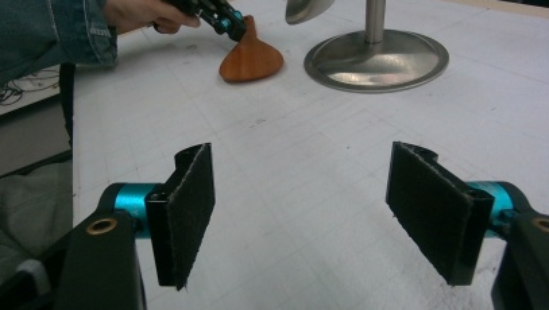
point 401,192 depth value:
94 millimetres
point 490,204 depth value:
65 millimetres
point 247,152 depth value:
235 millimetres
